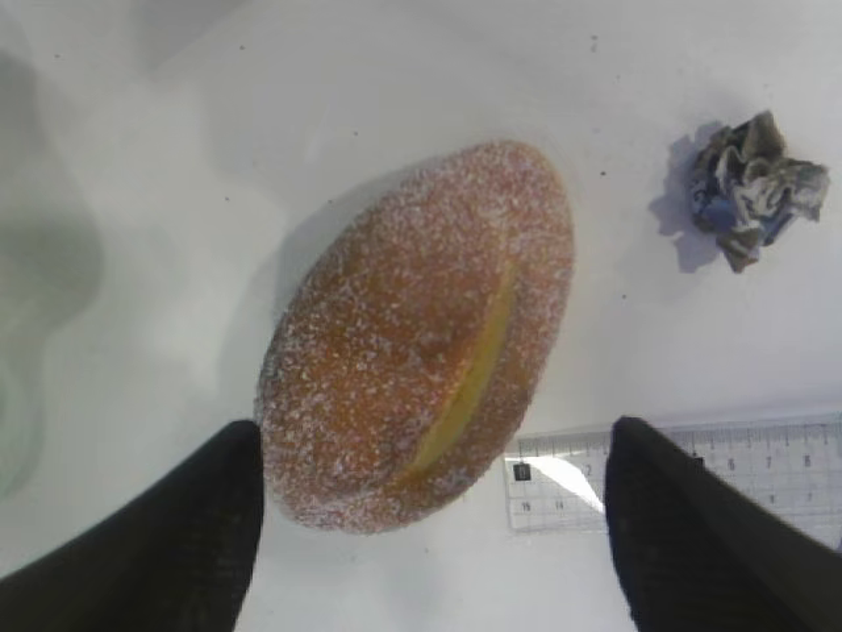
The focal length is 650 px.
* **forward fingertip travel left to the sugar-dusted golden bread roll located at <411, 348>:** 2 cm
